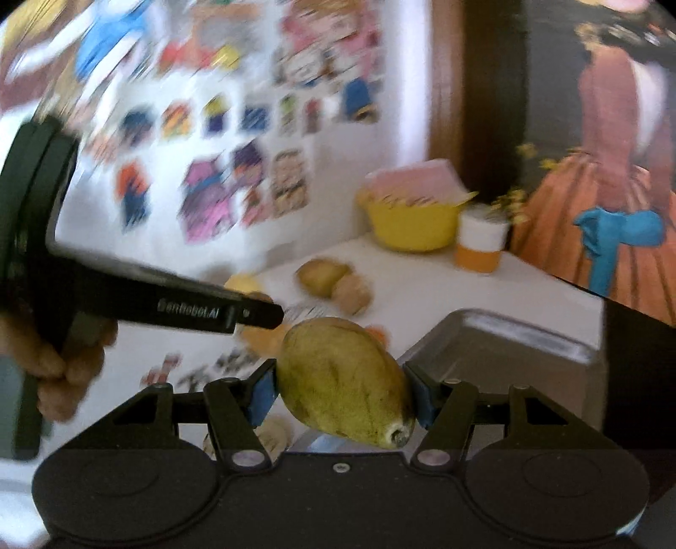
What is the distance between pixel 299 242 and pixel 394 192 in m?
0.183

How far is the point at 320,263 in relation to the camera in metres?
0.408

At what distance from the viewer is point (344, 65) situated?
46.5 cm

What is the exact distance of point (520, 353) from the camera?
1.018 ft

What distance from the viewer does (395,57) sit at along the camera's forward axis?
542mm

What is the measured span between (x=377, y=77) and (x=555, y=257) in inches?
24.26

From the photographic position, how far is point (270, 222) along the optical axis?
1.541ft

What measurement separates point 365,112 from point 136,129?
0.427 metres

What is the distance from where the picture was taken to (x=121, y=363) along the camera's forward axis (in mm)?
285

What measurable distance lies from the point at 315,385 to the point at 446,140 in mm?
624

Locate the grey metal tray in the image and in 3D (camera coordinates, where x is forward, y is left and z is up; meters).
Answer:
(519, 338), at (0.331, -0.212, -0.056)

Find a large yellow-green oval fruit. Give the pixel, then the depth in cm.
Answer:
(344, 382), 10.7 cm

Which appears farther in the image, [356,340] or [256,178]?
[256,178]

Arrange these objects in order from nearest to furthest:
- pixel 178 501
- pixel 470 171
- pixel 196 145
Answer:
pixel 178 501
pixel 196 145
pixel 470 171

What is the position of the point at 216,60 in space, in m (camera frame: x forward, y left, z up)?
(0.312, 0.166, 0.306)

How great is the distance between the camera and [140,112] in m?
0.273

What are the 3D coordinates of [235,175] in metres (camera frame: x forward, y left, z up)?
(0.395, 0.144, 0.158)

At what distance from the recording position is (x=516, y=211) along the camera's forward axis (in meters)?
0.382

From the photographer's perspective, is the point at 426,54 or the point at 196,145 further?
the point at 426,54

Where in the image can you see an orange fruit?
[264,336]
